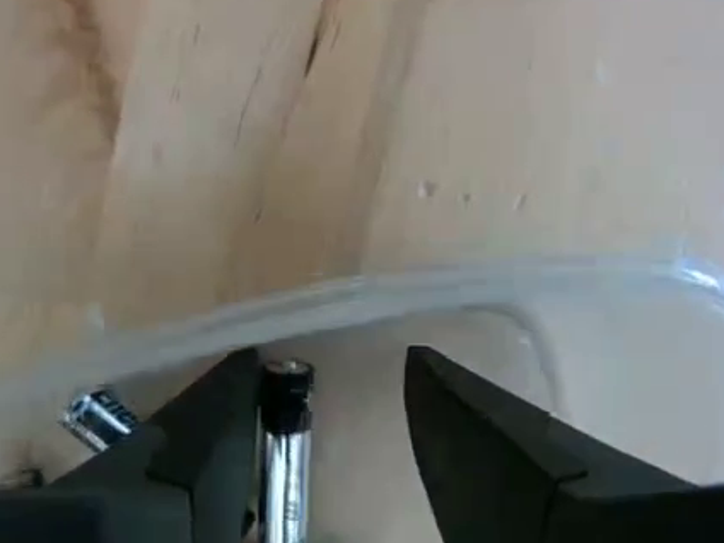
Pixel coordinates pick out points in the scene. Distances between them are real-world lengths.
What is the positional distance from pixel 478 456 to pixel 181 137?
0.085 m

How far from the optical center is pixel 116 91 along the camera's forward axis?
0.366 feet

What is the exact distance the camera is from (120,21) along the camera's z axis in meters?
0.110

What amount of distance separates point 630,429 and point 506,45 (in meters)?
0.091

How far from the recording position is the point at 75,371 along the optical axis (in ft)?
0.368

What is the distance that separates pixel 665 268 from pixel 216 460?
0.364 ft

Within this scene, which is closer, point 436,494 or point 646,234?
point 436,494

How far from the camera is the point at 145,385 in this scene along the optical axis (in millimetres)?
114

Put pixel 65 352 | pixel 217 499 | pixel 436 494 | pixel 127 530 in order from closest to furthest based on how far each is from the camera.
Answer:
1. pixel 127 530
2. pixel 217 499
3. pixel 436 494
4. pixel 65 352

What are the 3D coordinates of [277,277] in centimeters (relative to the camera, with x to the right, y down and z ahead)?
(-1.9, 0.1, 11.9)

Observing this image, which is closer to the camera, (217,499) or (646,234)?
(217,499)

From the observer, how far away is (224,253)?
118mm

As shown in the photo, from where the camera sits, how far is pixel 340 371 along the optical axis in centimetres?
12.0

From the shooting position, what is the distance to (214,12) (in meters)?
0.113

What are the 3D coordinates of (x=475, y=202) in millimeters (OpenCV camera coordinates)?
(24, -15, 126)

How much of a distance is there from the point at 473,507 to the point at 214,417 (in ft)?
0.125

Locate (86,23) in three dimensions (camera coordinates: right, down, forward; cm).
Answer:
(-5.7, -5.2, 10.9)

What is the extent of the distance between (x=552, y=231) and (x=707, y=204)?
0.119ft

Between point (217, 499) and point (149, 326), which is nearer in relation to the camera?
point (217, 499)

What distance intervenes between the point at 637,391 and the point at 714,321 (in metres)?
0.023

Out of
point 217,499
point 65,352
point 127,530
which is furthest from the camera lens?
point 65,352

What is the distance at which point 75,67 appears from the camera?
110 mm

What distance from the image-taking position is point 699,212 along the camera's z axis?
0.134m
